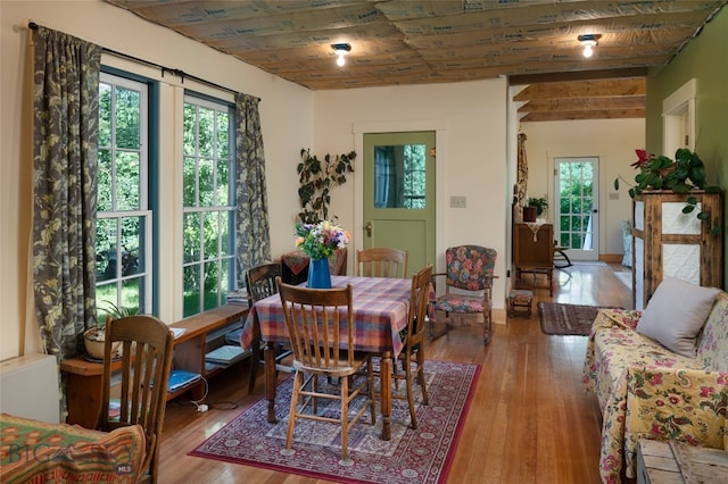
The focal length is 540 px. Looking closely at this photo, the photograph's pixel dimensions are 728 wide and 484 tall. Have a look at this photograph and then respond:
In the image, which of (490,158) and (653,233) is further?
(490,158)

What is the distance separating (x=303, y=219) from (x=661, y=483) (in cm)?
447

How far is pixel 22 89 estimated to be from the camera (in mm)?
2791

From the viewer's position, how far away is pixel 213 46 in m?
4.29

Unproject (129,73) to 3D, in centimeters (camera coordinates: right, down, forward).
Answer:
(-153, -110, 350)

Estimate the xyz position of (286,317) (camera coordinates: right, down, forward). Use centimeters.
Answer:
(-41, 40, 285)

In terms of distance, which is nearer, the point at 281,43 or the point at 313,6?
the point at 313,6

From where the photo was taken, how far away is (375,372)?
13.5 feet

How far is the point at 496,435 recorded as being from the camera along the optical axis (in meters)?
3.08

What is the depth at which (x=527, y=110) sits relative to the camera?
9656 millimetres

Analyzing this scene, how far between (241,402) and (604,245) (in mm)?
9490

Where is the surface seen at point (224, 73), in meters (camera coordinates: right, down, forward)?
(-1.17, -1.42, 4.52)

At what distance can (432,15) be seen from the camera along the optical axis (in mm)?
3561

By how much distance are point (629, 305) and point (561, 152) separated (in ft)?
17.1

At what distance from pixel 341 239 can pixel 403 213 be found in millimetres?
2754

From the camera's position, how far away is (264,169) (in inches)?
192

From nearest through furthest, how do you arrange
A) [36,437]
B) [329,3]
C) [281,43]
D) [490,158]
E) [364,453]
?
1. [36,437]
2. [364,453]
3. [329,3]
4. [281,43]
5. [490,158]

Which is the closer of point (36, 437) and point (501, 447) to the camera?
point (36, 437)

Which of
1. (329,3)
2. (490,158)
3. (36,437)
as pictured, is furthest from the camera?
(490,158)

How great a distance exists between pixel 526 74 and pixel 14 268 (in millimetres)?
4684

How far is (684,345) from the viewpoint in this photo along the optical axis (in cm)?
312

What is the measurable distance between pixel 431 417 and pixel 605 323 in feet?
4.51

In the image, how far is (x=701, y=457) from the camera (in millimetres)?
2074
